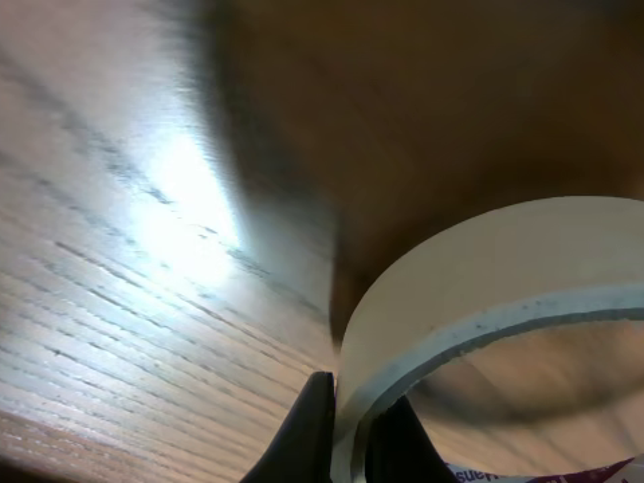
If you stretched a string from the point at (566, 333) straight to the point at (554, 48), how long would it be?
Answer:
approx. 0.067 meters
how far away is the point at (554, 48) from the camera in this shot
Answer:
approx. 0.067 meters
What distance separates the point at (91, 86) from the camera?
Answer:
approx. 0.071 meters
